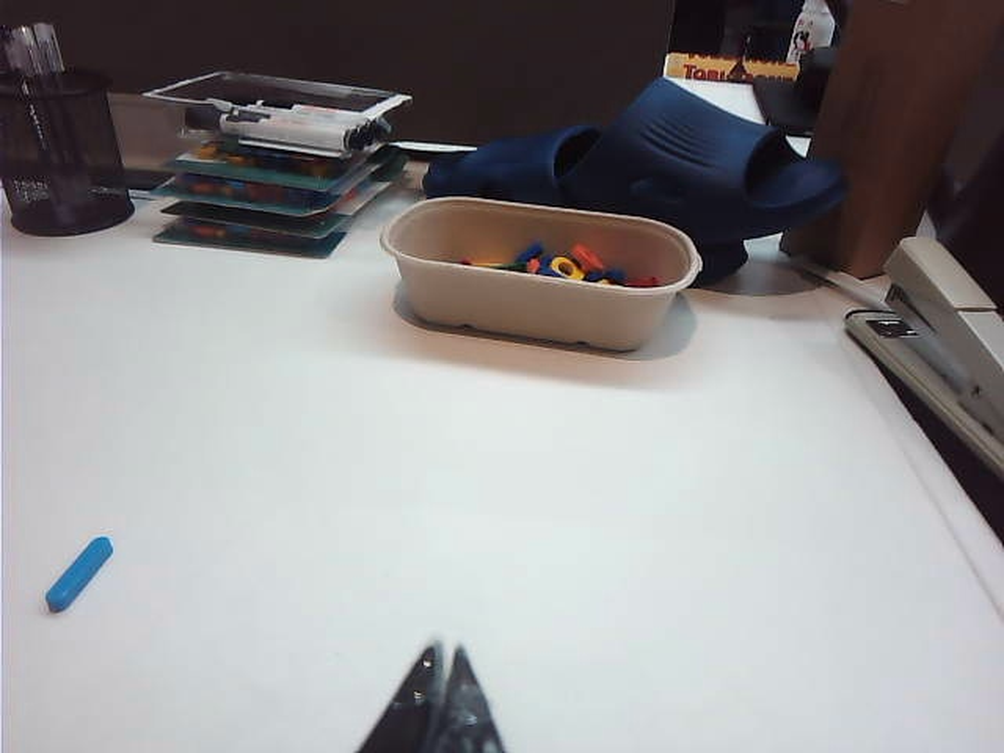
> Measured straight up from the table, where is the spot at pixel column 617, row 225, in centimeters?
~4.5 cm
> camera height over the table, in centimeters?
~21.6 cm
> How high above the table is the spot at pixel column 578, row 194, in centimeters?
~5.0 cm
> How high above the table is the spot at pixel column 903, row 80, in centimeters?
~13.9 cm
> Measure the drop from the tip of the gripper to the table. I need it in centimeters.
~13.2 cm
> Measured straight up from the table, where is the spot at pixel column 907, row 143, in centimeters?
~10.1 cm
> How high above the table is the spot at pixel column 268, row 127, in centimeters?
~7.0 cm
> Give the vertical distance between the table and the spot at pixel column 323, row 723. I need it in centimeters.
~0.0 cm
